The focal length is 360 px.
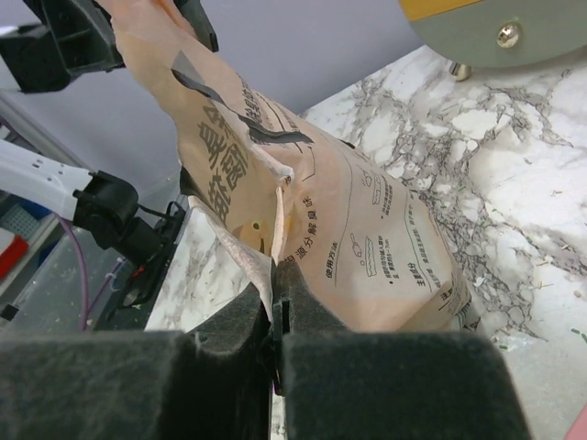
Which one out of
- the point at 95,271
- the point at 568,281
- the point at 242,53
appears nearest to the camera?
the point at 568,281

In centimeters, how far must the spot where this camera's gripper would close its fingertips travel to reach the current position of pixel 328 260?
3.5

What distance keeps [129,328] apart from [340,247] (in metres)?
0.419

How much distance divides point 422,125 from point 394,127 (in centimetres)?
3.9

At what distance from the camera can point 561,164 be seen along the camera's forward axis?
11.49 inches

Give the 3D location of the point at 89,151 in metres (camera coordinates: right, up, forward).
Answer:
(-0.470, 0.160, 0.818)

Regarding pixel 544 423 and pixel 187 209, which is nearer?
pixel 544 423

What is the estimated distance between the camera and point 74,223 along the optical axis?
506mm

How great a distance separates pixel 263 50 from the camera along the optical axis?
2.103 feet

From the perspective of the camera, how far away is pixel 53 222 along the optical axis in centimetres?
219.9

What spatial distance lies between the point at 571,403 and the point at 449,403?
0.737 feet

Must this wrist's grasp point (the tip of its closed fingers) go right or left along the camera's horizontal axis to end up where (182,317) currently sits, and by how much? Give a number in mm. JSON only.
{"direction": "left", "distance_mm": 132}

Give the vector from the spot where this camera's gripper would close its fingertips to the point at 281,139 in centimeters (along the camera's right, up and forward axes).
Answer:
(0.0, 5.8, 2.6)

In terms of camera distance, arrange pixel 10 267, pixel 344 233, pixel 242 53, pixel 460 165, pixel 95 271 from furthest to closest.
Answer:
pixel 10 267, pixel 95 271, pixel 242 53, pixel 460 165, pixel 344 233

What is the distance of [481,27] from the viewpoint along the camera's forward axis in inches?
14.59

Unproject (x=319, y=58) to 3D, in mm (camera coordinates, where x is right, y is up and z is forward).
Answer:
(44, 292, 641)

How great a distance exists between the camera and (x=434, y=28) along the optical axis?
404 millimetres

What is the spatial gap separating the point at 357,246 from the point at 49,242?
2440mm

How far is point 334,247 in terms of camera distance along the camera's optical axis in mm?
180

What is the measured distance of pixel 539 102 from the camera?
1.156ft

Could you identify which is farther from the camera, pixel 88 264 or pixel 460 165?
pixel 88 264

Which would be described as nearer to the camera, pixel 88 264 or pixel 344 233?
pixel 344 233

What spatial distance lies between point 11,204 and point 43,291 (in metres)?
1.676

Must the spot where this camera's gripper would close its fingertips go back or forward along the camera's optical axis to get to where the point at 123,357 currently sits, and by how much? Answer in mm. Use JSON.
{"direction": "back", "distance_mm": 117}

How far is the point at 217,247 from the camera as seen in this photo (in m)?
0.507

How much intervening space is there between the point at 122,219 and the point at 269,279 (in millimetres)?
467

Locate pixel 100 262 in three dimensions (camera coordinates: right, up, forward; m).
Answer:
(-0.391, -0.082, 0.720)
